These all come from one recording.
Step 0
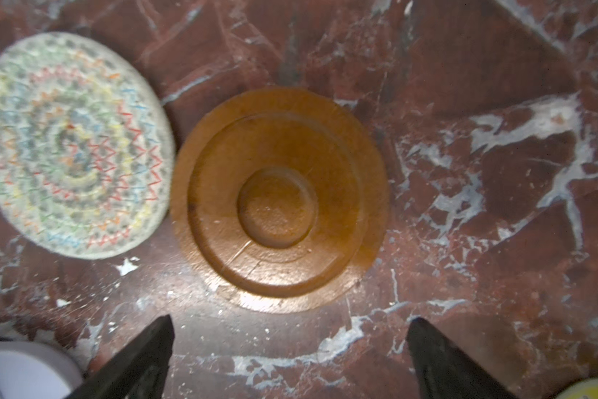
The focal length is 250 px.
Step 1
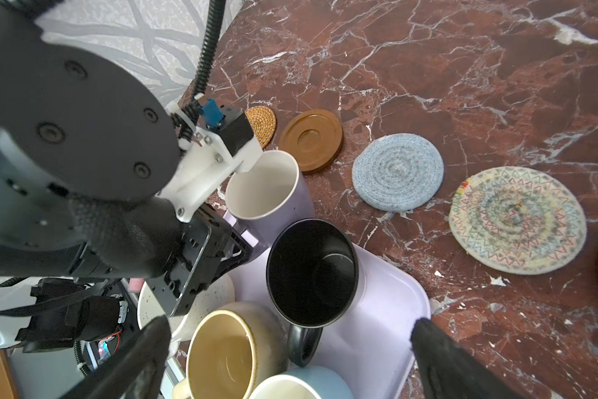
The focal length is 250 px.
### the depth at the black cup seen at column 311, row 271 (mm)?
309

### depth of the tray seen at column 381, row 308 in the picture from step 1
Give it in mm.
272

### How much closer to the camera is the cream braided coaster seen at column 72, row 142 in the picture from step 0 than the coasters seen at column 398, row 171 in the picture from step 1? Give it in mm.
193

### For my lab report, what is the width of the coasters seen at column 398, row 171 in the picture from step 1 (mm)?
109

